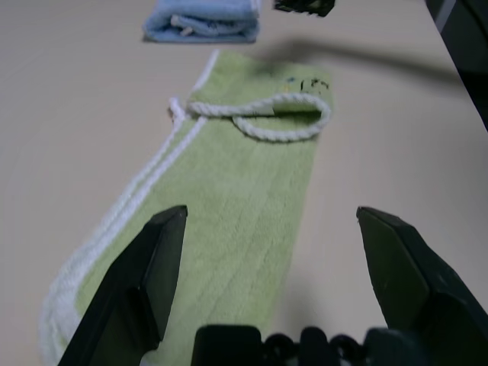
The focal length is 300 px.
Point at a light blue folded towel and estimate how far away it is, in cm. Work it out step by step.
Pixel: (202, 20)
Edges: (146, 22), (258, 22)
Span in the image = 258 - 146 = 112 px
True span ~ 13.9 cm
Depth = focal length * true span / span in the image = 300 * 13.9 / 112 = 37.2 cm
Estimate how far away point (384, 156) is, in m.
0.247
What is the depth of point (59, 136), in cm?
24.1
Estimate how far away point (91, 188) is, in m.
0.202
